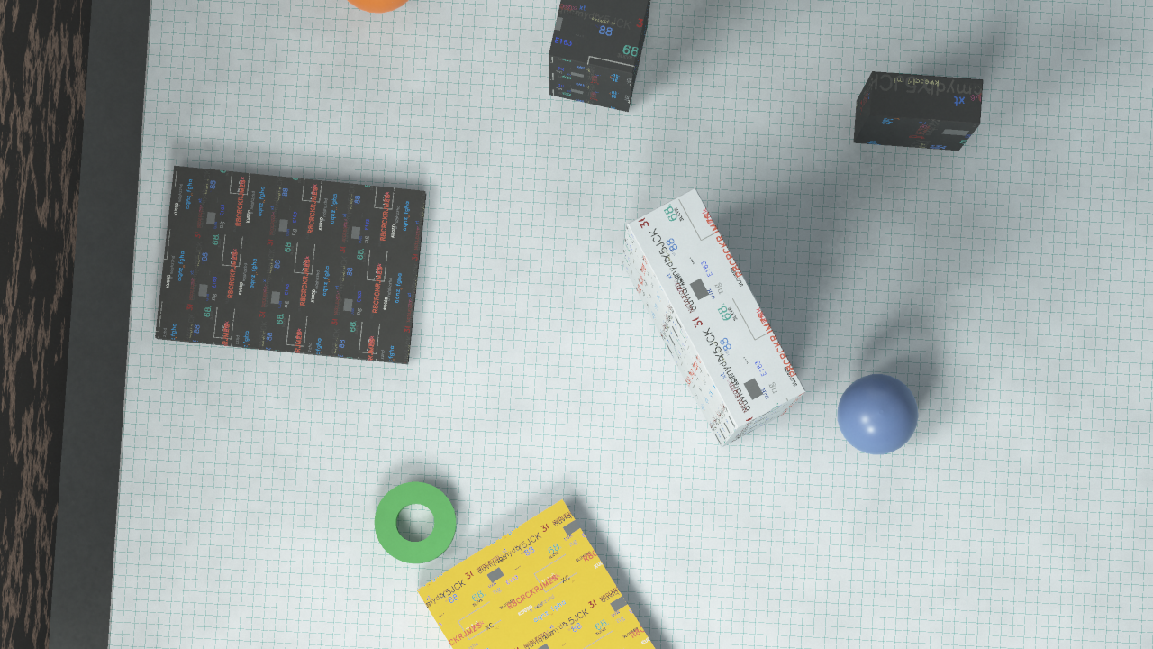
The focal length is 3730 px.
- How far is the box at (918,111) from me, looking through this camera?
1: 296 cm
2: 139 cm
3: 65 cm
4: 30 cm
- 1
- How far is the book at (291,265) from me, looking through this camera?
1: 310 cm
2: 174 cm
- 1
- Give me the depth of the surface at (963,38).
1: 155 cm
2: 314 cm
- 2
